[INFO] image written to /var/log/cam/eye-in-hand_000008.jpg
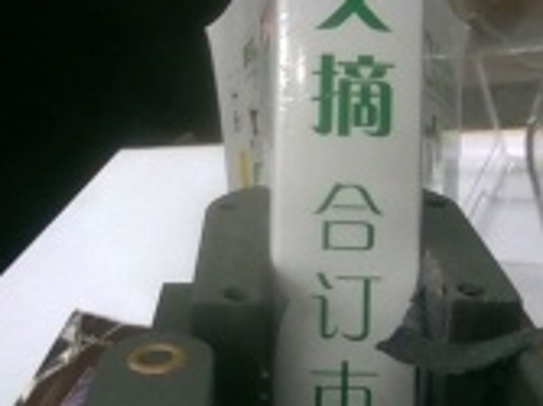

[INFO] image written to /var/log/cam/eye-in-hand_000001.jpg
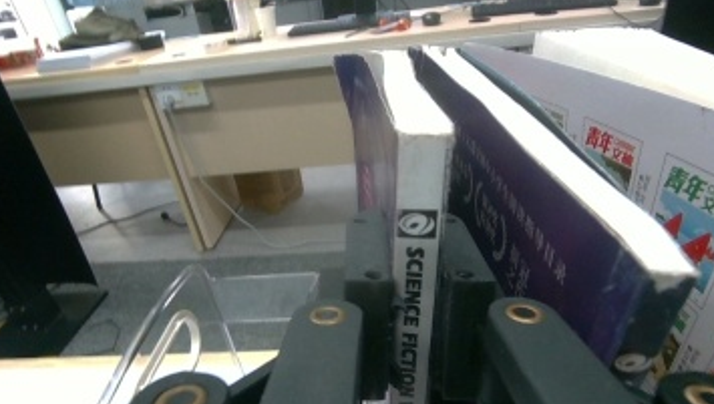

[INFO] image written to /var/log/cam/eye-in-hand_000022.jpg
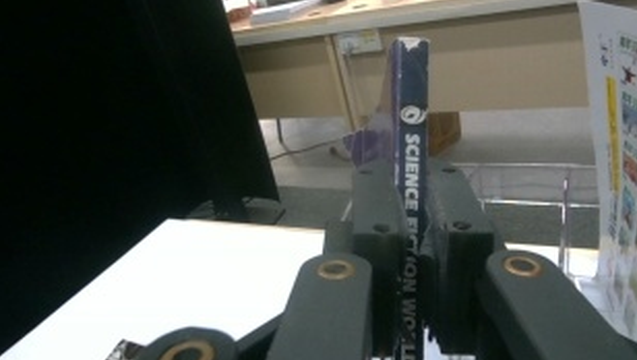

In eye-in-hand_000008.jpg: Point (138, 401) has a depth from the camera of 0.06 m.
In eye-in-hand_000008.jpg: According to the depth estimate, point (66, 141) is 1.68 m from the camera.
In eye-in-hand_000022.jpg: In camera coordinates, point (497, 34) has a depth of 1.38 m.
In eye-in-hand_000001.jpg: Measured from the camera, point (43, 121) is 1.52 m away.
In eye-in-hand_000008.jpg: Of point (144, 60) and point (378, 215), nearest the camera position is point (378, 215).
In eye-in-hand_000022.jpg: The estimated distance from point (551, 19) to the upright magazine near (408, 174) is 1.46 m.
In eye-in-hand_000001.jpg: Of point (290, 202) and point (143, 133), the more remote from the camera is point (290, 202).
